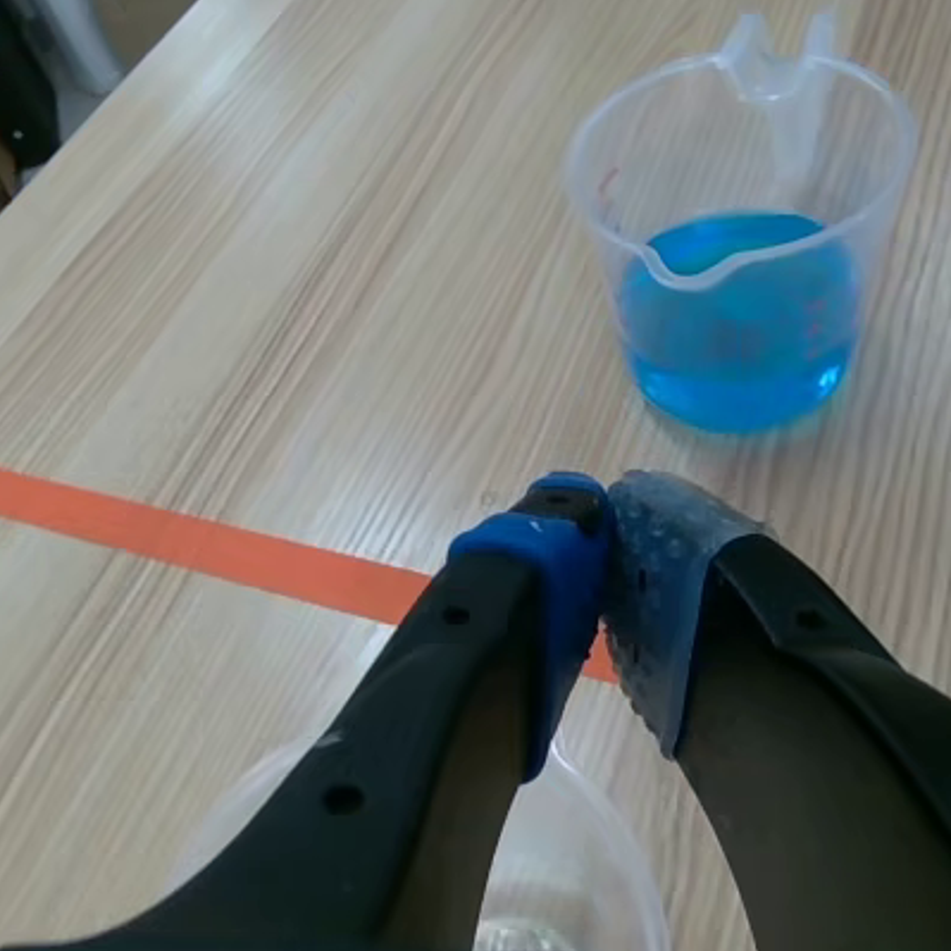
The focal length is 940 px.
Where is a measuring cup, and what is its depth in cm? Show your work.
Position in the image: (737, 177)
Edge pixels: (706, 57), (826, 399)
Span in pixels = sqrt((826 - 706)^2 + (399 - 57)^2) = 362 px
Actual span ≈ 11.0 cm
Distance from the camera = focal length * actual span / span in pixels = 940 * 11.0 / 362 = 28.6 cm
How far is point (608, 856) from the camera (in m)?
0.240
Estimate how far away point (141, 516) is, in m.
0.340
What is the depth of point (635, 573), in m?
0.112
